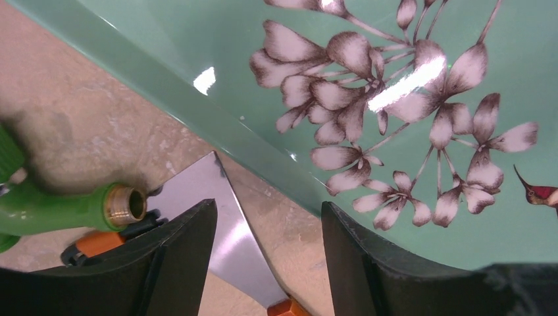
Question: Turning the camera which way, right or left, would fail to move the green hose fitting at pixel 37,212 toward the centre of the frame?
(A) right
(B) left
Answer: (A) right

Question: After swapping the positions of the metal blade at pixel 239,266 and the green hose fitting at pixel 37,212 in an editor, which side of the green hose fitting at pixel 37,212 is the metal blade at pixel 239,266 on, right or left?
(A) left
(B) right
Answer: (A) left

